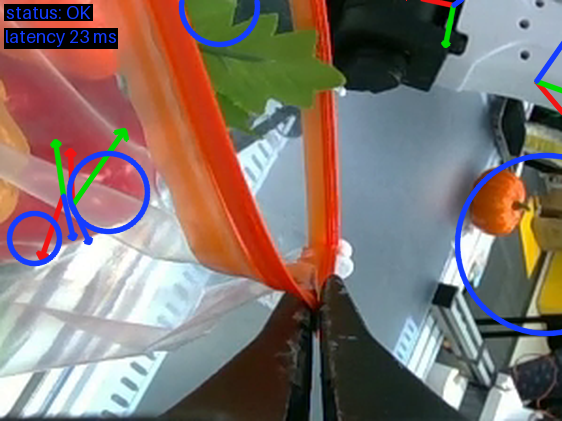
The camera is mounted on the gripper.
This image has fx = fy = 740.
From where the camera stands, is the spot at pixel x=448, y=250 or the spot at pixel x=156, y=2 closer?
The spot at pixel x=156, y=2

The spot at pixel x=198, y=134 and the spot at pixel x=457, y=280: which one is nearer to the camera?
The spot at pixel x=198, y=134

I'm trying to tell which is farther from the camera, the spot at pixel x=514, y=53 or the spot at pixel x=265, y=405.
The spot at pixel x=514, y=53

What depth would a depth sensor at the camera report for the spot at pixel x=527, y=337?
3.01 metres

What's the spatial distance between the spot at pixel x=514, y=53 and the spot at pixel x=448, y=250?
0.48 metres

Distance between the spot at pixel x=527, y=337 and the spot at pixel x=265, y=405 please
3.13 metres

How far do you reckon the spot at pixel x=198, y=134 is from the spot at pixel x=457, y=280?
0.85 metres

